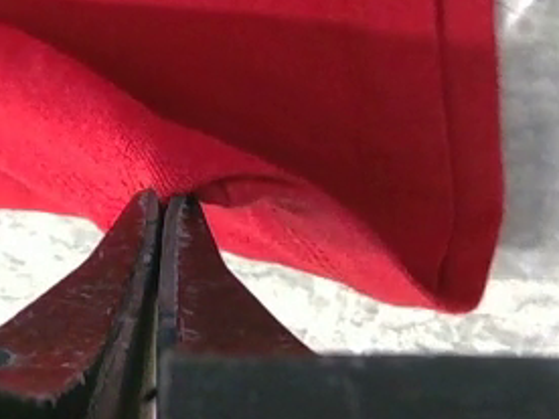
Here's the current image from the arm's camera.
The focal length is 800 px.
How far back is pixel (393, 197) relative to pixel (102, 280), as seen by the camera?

Roughly 111 mm

